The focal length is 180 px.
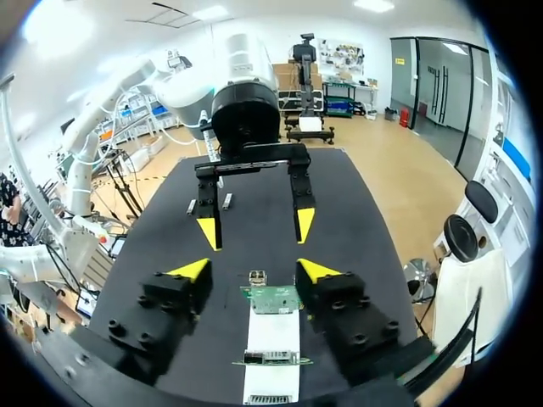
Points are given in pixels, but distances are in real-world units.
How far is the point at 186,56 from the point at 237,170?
410.7 cm

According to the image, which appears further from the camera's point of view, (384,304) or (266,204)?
(266,204)

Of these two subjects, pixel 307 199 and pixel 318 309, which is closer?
pixel 318 309

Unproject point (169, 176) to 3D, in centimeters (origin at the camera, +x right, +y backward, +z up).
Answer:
(-34.7, -61.6, 8.1)

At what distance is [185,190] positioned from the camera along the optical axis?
535mm

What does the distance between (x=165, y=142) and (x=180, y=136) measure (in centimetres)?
33.4

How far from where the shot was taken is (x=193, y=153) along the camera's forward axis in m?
2.56

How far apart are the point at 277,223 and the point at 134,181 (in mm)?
2746

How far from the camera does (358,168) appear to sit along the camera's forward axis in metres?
1.79

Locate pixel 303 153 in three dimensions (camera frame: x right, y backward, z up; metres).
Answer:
(0.048, -0.196, 0.050)

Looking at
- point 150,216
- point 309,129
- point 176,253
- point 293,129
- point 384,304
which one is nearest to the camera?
point 384,304

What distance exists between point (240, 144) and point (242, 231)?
0.23 m

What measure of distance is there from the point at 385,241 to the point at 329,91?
3824 mm

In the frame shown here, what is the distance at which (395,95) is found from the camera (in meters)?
2.83

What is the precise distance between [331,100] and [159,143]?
136.71 inches

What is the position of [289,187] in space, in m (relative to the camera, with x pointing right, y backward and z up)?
(0.079, -0.483, 0.028)

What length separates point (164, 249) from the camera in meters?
0.37

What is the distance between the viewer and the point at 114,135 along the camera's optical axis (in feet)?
7.08

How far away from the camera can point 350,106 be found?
2.99m

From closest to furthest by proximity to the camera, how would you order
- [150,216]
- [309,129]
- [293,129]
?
[150,216], [309,129], [293,129]

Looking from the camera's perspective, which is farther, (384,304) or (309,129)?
(309,129)

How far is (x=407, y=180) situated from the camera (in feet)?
5.02

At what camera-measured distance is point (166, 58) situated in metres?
2.48
